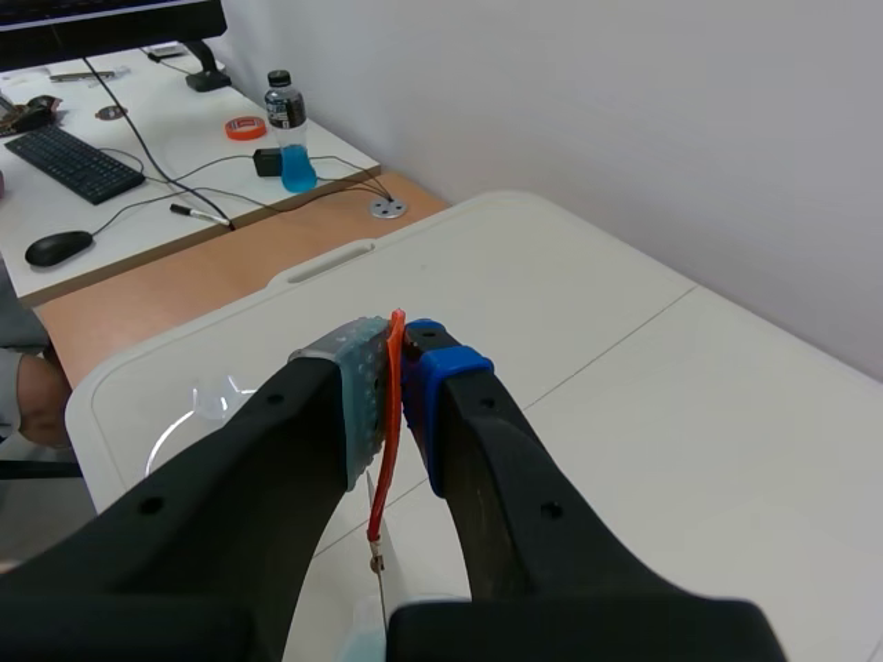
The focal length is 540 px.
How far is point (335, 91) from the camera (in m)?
1.184
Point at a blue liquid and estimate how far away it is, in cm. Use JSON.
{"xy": [298, 175], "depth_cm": 106.2}
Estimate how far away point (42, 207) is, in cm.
102.2
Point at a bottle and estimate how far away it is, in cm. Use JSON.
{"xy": [286, 111], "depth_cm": 96.0}
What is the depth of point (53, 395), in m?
1.060
